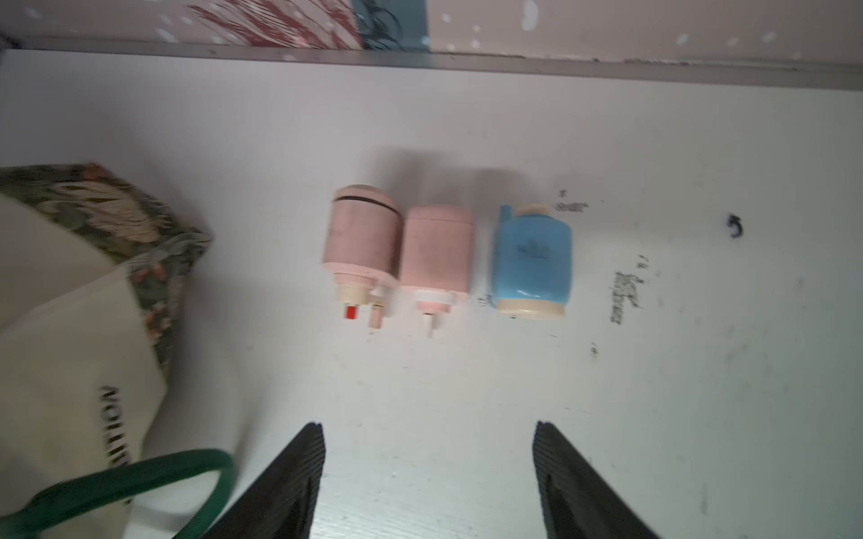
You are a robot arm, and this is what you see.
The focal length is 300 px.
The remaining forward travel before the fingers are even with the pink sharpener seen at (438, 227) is 6 in.
